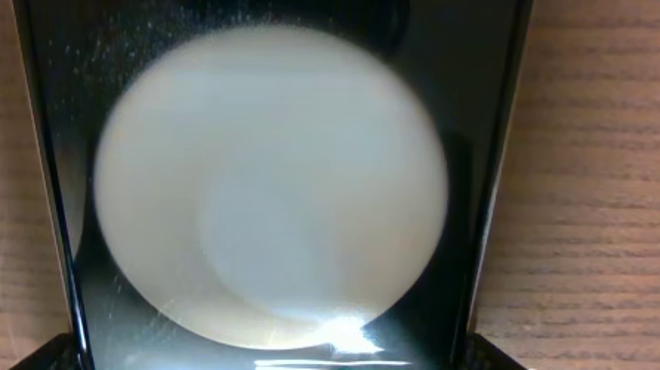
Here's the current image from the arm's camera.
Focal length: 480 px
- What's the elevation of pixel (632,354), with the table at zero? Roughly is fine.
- Approx. 0 centimetres.
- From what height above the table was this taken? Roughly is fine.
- Approx. 8 centimetres.
